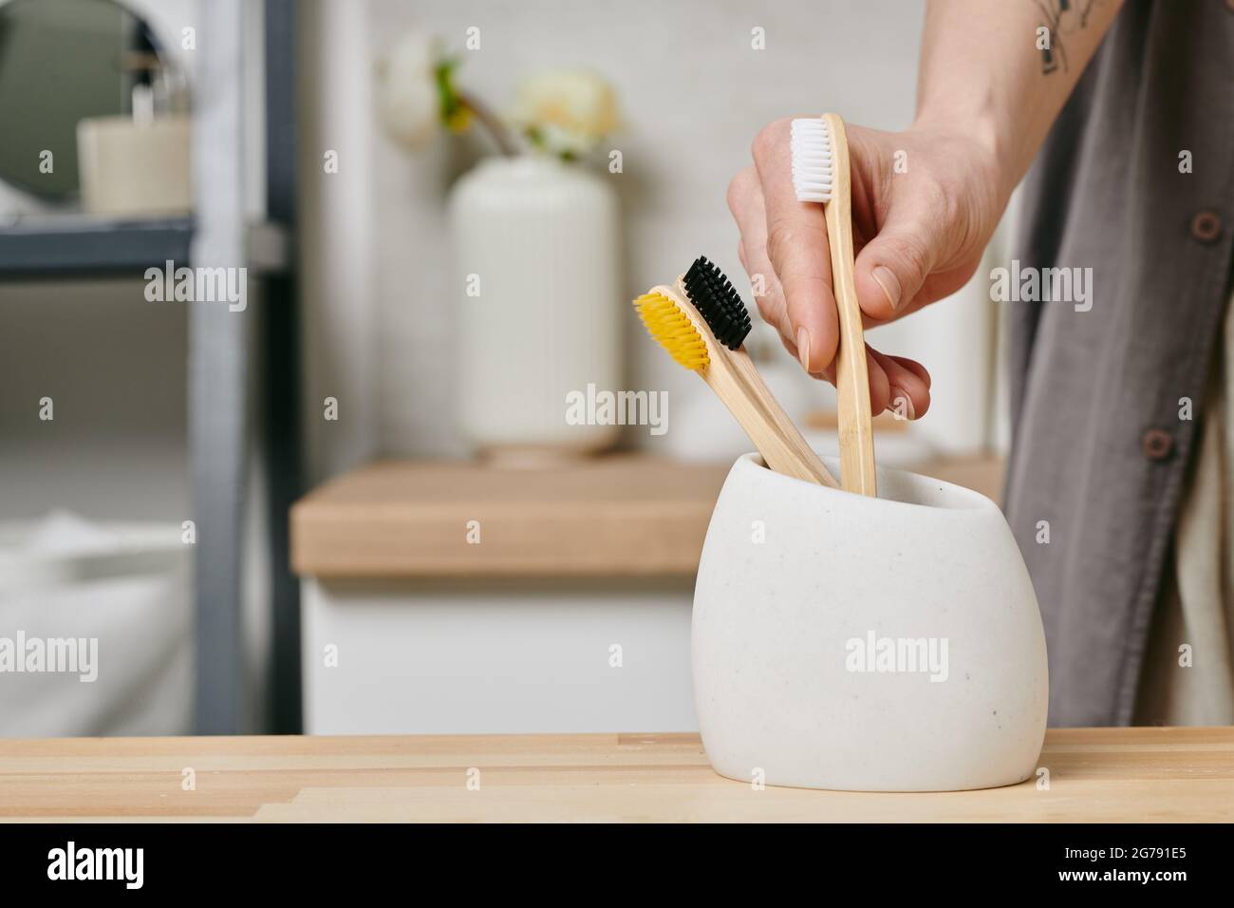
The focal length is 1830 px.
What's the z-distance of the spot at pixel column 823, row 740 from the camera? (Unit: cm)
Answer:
58.6cm
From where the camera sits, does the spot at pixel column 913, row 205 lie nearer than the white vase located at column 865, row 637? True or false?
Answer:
False
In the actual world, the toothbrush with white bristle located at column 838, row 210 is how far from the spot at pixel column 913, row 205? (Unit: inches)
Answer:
2.5in
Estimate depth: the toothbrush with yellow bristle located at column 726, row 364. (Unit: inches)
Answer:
24.2in
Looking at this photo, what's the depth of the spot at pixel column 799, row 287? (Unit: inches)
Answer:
24.1in
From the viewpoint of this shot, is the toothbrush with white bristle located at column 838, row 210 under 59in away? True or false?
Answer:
True
